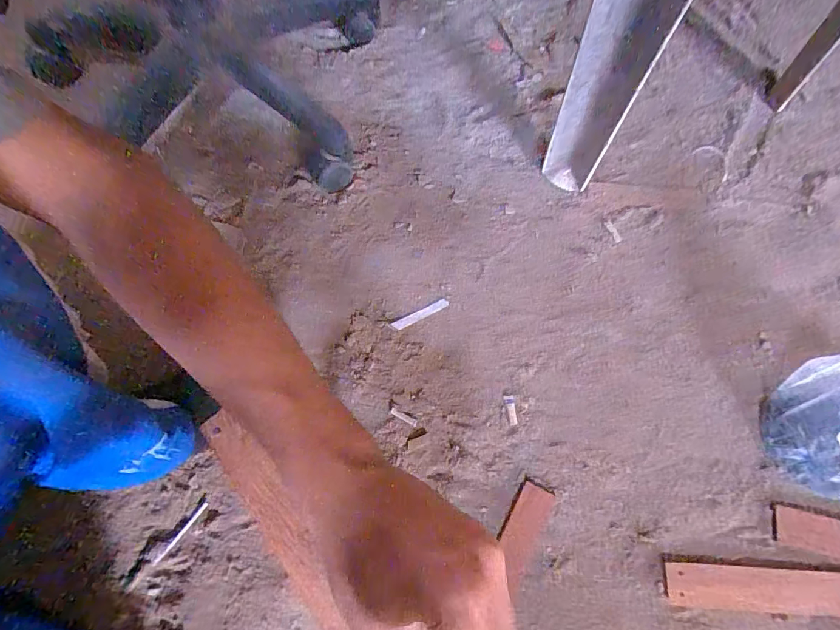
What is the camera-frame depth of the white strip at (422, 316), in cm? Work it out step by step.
Edge pixels: (392, 328), (448, 301)
True size across the line of sight ≈ 7.9 cm
Size in the image = √((448 − 392)² + (328 − 301)²) = 62 px
Focal length ≈ 400 px
Depth = focal length × true size ÷ size in the image = 400 × 7.9 ÷ 62 = 51.0 cm
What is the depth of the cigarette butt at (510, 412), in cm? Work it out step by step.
Edge pixels: (508, 395), (512, 427)
True size across the line of sight ≈ 3.7 cm
Size in the image = √((512 − 508)² + (427 − 395)²) = 32 px
Depth = focal length × true size ÷ size in the image = 400 × 3.7 ÷ 32 = 46.2 cm
